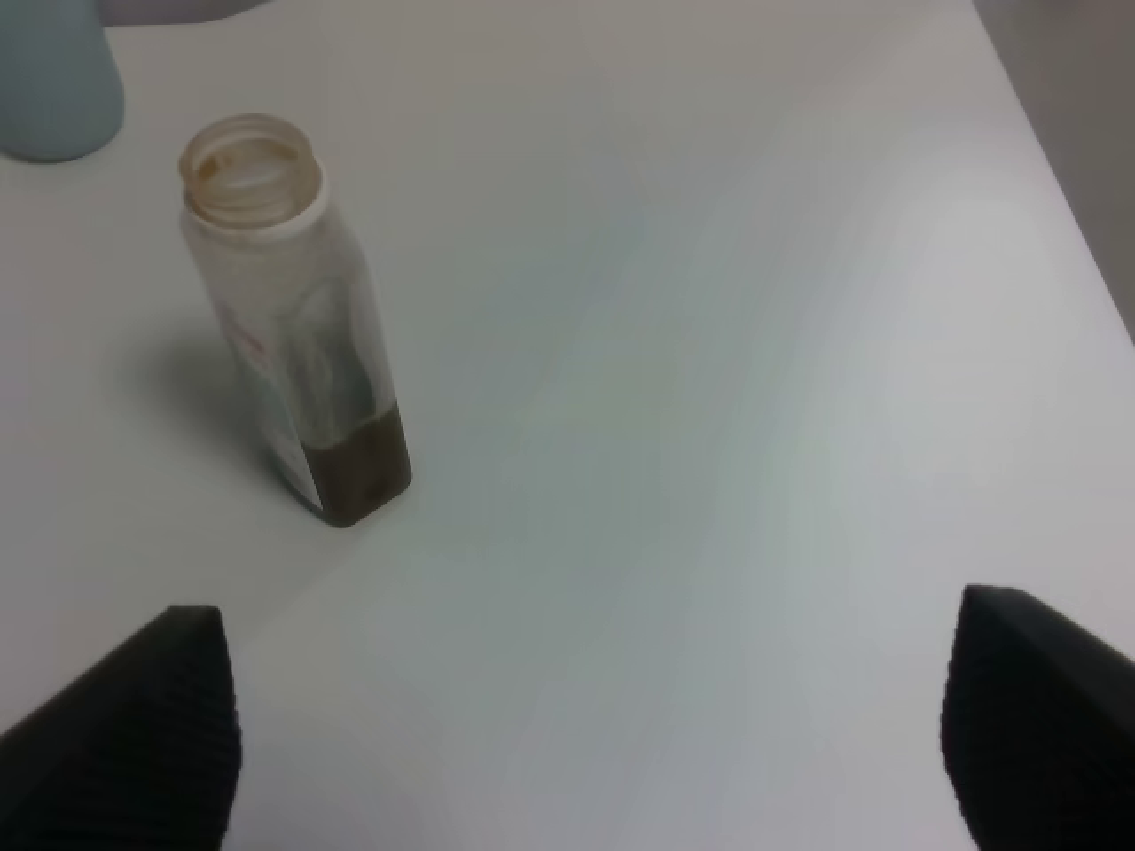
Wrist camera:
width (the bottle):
5.1 cm
